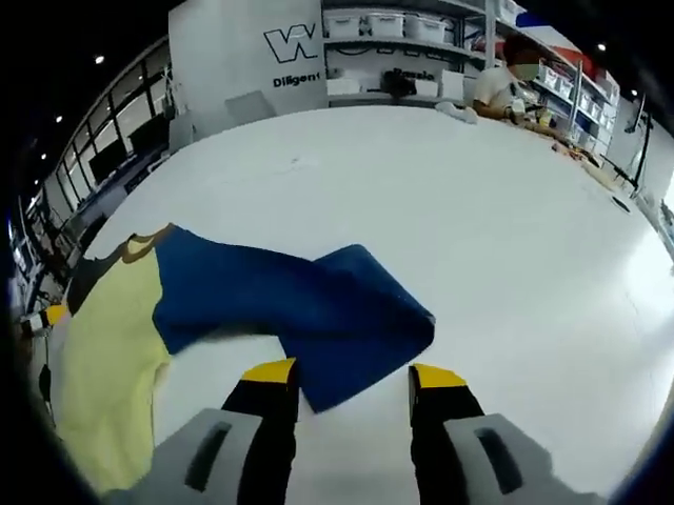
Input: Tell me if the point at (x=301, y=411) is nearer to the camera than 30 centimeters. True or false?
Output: True
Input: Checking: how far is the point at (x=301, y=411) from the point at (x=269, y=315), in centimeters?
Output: 7.0 centimeters
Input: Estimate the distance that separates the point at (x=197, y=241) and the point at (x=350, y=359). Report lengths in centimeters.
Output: 21.8 centimeters
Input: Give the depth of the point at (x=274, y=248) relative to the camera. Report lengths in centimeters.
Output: 20.1 centimeters
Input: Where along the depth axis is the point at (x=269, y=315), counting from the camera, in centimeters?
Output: 14.6 centimeters
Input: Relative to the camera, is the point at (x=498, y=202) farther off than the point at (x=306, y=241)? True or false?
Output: True
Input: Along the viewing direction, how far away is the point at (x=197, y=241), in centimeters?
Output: 21.7 centimeters
